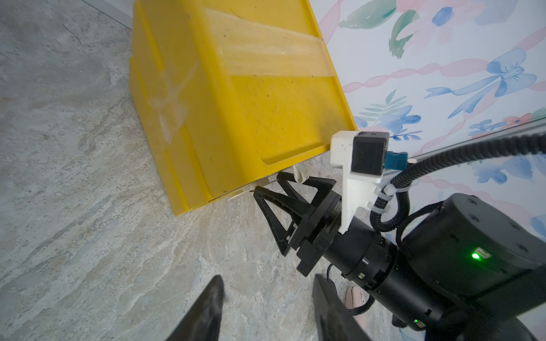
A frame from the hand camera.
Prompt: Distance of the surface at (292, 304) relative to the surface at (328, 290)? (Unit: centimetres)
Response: about 36.1 centimetres

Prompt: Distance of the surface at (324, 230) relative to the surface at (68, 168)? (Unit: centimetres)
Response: about 31.1 centimetres

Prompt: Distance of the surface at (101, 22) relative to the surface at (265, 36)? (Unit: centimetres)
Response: about 30.6 centimetres

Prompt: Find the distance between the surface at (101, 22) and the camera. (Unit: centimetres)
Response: about 29.8 centimetres

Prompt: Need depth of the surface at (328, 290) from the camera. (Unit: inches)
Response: about 3.2 inches

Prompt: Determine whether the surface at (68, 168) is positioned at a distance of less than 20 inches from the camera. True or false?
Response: true

